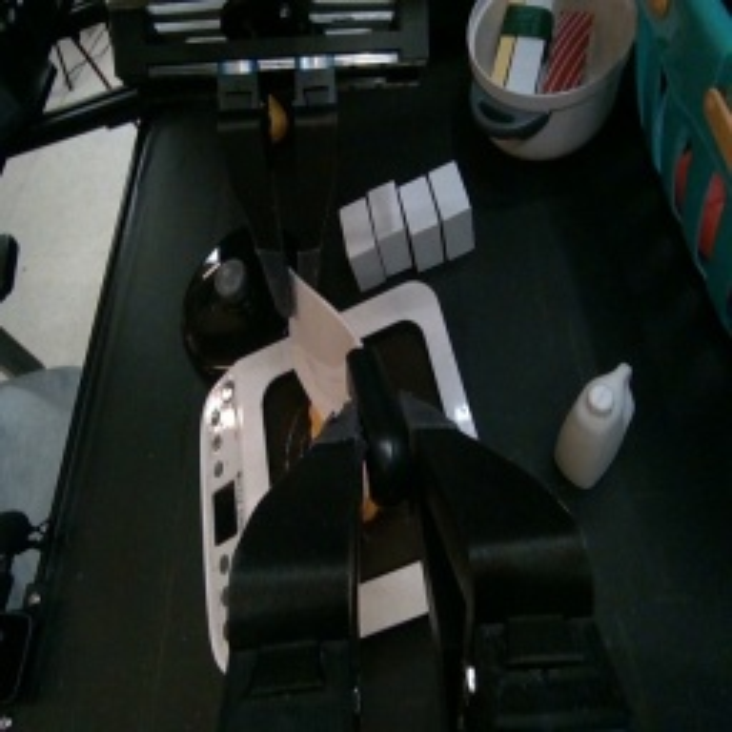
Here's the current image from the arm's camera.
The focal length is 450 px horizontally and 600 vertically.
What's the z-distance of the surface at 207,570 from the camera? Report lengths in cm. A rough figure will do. 29 centimetres
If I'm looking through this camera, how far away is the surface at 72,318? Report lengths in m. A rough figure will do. 1.67 metres
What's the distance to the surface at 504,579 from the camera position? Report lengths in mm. 71 millimetres
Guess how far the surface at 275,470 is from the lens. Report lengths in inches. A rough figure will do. 12 inches
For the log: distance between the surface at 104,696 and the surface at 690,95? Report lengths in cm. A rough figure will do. 44 centimetres
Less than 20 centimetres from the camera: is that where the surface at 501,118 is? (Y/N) N
